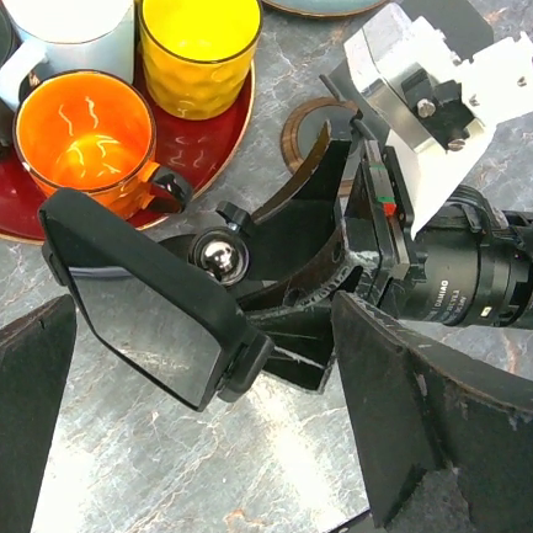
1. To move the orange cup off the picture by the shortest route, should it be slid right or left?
Left
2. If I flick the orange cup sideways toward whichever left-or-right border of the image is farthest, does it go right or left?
Right
